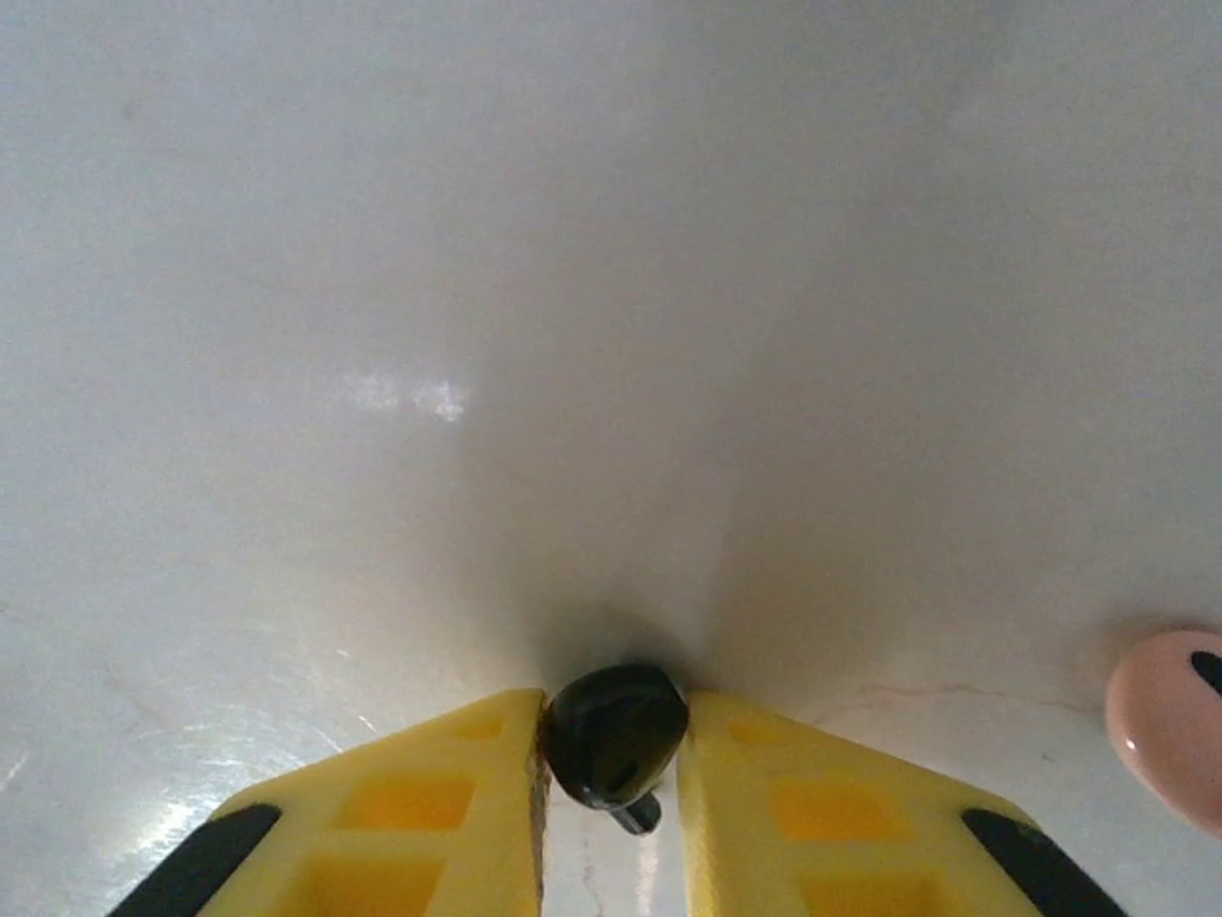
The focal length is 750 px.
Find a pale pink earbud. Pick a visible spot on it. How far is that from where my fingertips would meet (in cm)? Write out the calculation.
Where the fingertips would meet: at (618, 727), depth ≈ 9.4 cm
Pale pink earbud: at (1165, 688), depth ≈ 6.6 cm
Ahead = object depth − fingertip depth = 6.6 − 9.4 = -2.8 cm
Right of the fingertips ≈ 4.9 cm
Down from the fingertips ≈ -1.3 cm
Total distance = √(ahead² + right² + down²) = √((-2.8)² + 4.9² + (-1.3)²) = 5.8 cm
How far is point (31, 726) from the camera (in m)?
0.124
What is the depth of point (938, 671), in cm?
7.9
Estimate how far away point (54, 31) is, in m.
0.056
